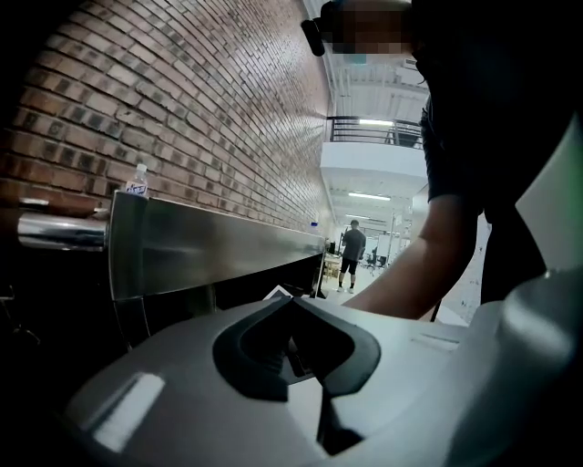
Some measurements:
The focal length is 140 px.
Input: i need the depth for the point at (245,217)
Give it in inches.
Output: The point at (245,217) is at a depth of 34.5in.
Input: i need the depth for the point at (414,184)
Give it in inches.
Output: The point at (414,184) is at a depth of 90.8in.
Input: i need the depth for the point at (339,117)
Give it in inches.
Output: The point at (339,117) is at a depth of 106.2in.
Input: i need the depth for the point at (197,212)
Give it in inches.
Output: The point at (197,212) is at a depth of 4.3in.
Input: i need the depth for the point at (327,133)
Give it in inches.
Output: The point at (327,133) is at a depth of 109.1in.
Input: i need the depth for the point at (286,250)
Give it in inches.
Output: The point at (286,250) is at a depth of 11.5in.
